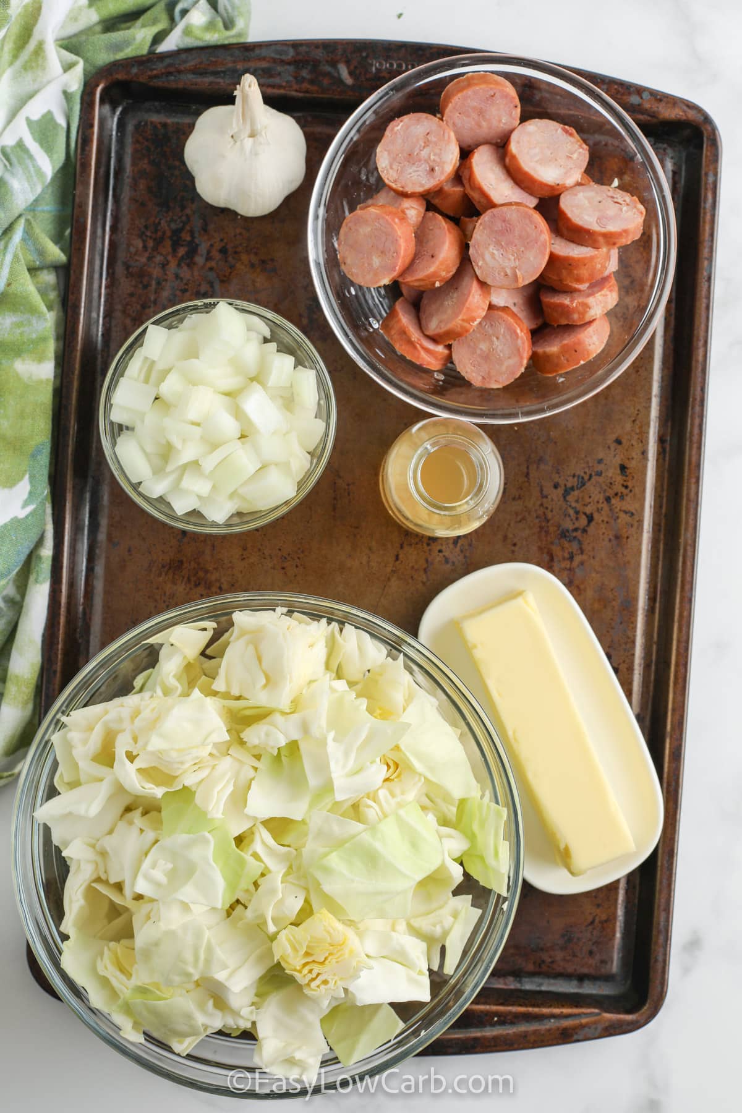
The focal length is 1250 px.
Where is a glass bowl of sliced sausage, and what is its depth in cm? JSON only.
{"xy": [492, 237], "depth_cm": 51.3}
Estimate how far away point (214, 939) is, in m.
0.458
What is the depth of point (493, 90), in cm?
52.6
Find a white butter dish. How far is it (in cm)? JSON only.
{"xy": [590, 706], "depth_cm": 56.9}
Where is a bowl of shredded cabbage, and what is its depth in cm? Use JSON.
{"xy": [267, 847], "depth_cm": 46.4}
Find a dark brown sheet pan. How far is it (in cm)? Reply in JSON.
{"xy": [339, 532], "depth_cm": 56.8}
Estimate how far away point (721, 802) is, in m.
0.627
